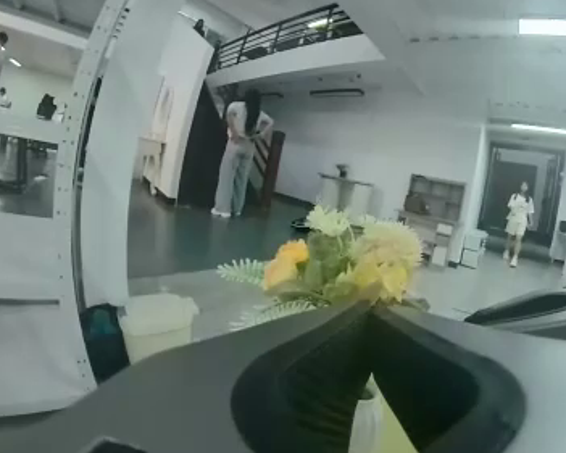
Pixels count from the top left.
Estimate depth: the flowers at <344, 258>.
0.24 meters

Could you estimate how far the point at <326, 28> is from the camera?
3.43 meters

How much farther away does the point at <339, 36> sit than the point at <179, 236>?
1.04 meters

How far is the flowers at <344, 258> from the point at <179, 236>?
2.32 meters

